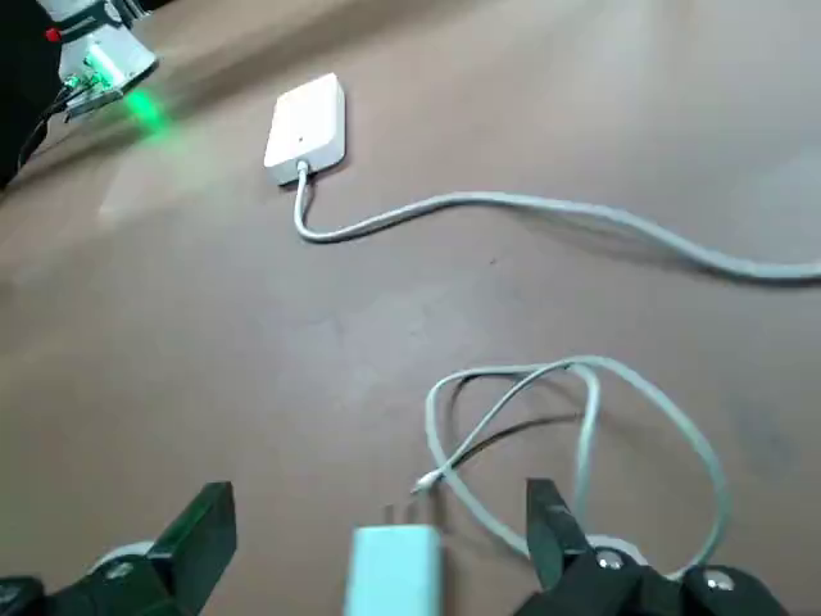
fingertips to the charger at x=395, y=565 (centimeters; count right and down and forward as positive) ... 0.0, 7.8, 7.5
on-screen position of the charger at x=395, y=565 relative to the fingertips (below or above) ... below
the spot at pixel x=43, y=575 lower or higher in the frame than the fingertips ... lower
